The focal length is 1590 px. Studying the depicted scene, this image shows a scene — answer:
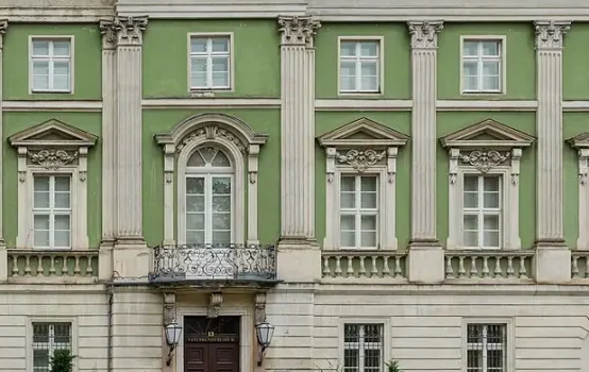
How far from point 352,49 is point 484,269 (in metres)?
6.59

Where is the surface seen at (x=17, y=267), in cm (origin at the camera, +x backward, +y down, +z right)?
(-4015, 208, -706)

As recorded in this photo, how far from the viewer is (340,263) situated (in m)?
40.6

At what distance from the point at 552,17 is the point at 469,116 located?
131 inches

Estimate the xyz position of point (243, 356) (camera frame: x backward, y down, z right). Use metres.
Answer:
(-40.01, 4.30, -1.27)

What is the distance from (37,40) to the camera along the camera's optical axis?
40543 mm

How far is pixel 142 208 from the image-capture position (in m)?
40.1

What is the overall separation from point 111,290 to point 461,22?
37.2ft

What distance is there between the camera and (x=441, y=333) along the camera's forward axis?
40.6m

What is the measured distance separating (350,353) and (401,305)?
5.86ft

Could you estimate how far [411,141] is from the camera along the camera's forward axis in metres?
40.8

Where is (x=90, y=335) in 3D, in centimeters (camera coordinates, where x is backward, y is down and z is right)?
(-4005, 379, -516)

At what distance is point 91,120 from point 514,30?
36.6 feet

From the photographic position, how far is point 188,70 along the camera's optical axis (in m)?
40.4

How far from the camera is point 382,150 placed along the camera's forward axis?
134ft

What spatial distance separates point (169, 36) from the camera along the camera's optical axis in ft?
133

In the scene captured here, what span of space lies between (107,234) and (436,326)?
869 centimetres

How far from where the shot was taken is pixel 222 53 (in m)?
40.6
